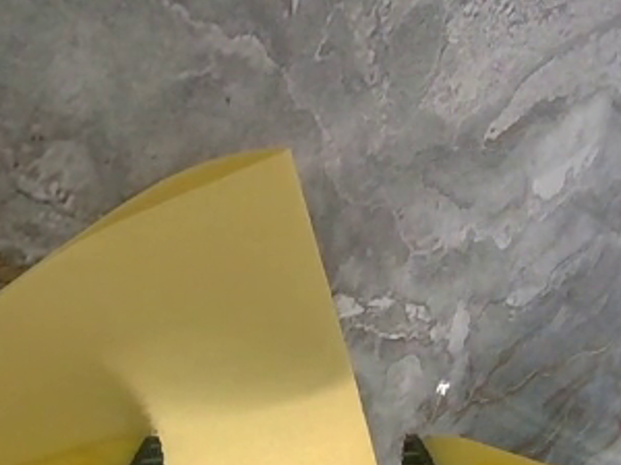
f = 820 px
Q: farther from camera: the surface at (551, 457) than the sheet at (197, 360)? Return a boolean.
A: true
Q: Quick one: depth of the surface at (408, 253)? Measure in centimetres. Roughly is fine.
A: 12cm
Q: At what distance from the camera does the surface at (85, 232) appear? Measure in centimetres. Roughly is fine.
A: 8cm
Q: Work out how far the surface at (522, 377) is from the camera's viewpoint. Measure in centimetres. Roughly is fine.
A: 16cm
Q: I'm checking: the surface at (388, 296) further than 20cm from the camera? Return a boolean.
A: false
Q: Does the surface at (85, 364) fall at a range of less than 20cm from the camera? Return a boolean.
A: true
